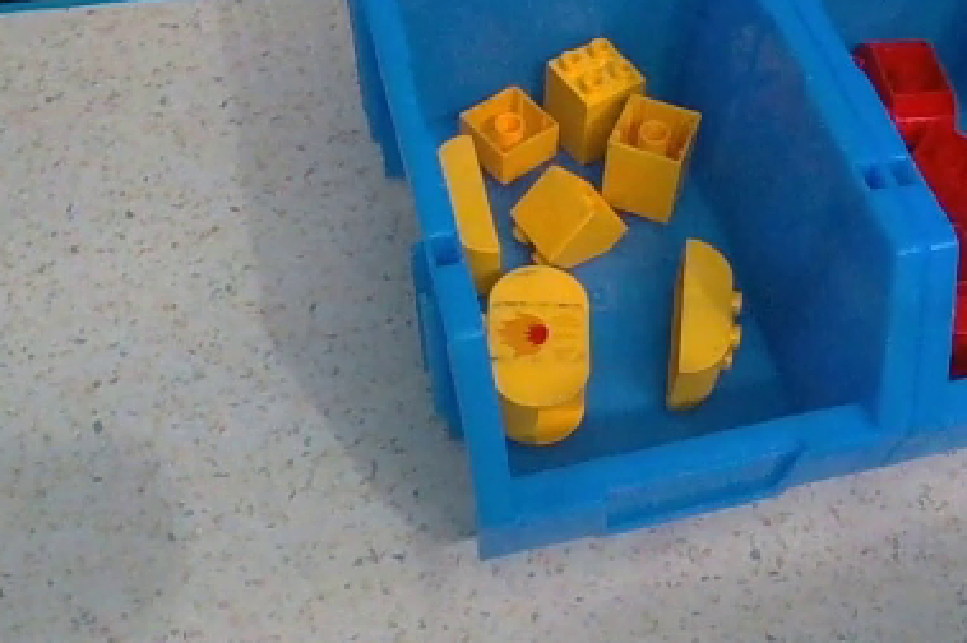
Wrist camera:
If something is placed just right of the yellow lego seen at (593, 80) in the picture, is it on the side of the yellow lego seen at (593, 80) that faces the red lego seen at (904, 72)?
yes

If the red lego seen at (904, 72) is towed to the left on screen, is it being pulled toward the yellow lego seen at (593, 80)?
yes

